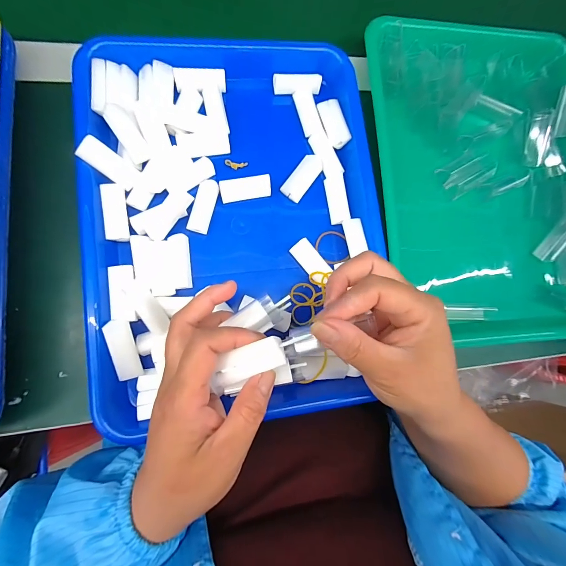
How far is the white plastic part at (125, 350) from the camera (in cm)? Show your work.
Edges: (112, 320), (131, 379)
True span ≈ 4.8 cm
Span in pixels = √((131 − 112)² + (379 − 320)²) = 62 px
Focal length ≈ 310 px
Depth = focal length × true span / span in pixels = 310 × 4.8 / 62 = 24.0 cm
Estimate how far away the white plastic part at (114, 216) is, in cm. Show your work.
Edges: (111, 183), (118, 241)
True span ≈ 4.8 cm
Span in pixels = √((118 − 111)² + (241 − 183)²) = 58 px
Depth = focal length × true span / span in pixels = 310 × 4.8 / 58 = 25.7 cm
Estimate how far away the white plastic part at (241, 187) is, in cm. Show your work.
Edges: (220, 192), (270, 185)
True span ≈ 4.7 cm
Span in pixels = √((270 − 220)² + (192 − 185)²) = 50 px
Depth = focal length × true span / span in pixels = 310 × 4.7 / 50 = 29.1 cm
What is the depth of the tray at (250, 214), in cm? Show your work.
Edges: (140, 38), (140, 443)
True span ≈ 35.7 cm
Span in pixels = 443 − 38 = 405 px
Depth = focal length × true span / span in pixels = 310 × 35.7 / 405 = 27.3 cm
